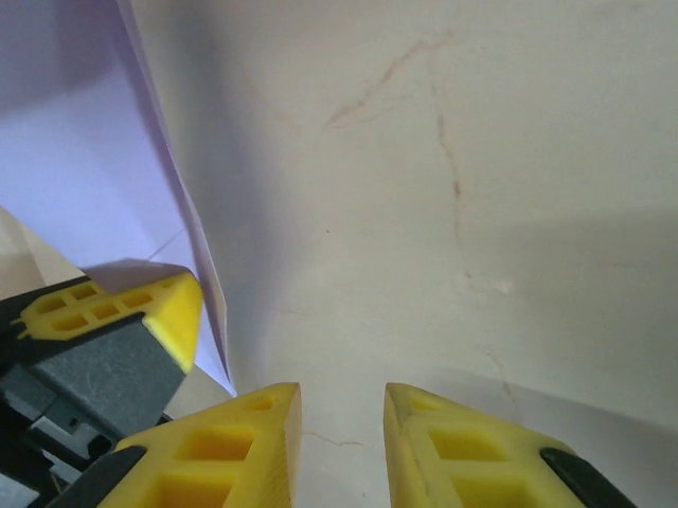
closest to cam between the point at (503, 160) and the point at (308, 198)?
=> point at (503, 160)
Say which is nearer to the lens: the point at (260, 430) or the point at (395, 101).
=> point at (260, 430)
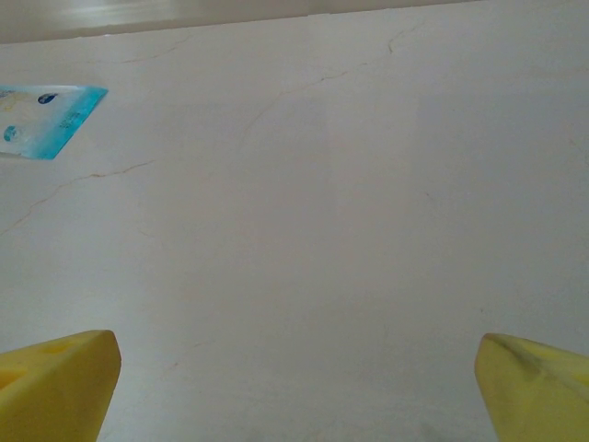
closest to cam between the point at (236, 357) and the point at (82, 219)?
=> point at (236, 357)
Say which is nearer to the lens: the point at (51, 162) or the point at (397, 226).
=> point at (397, 226)
